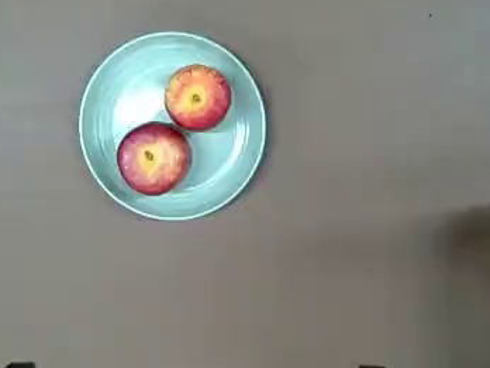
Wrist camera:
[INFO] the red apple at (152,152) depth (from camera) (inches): 21.4
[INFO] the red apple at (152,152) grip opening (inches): 2.9
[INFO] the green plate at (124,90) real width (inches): 7.8
